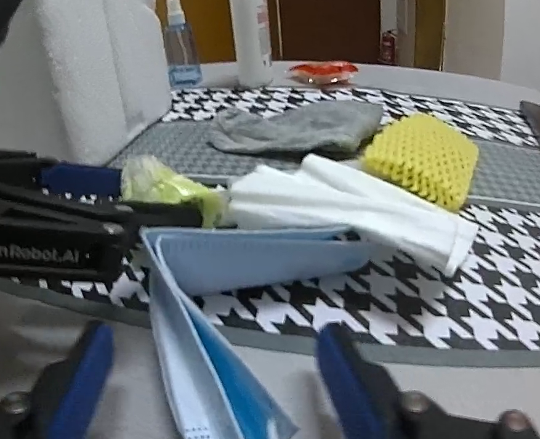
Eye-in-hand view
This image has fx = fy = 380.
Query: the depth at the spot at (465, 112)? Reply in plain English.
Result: The camera sees the spot at (465, 112) at a depth of 37.8 centimetres.
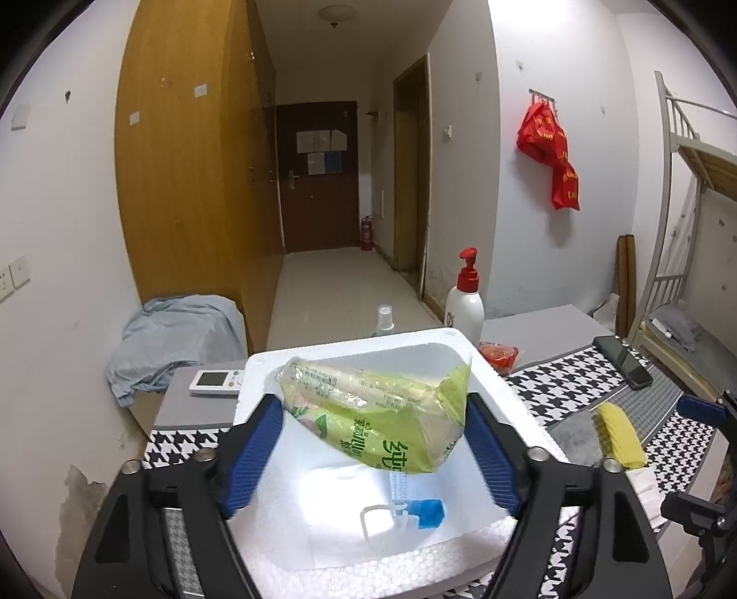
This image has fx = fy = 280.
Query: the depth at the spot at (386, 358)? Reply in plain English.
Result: The camera sees the spot at (386, 358) at a depth of 21.6 centimetres.
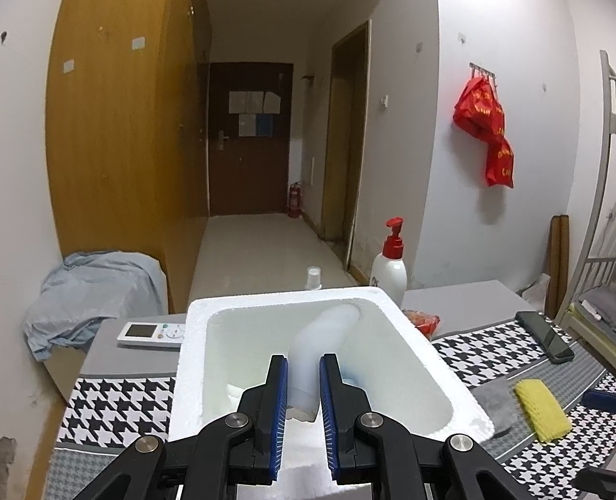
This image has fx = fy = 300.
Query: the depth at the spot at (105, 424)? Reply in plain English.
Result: The camera sees the spot at (105, 424) at a depth of 24.7 centimetres.
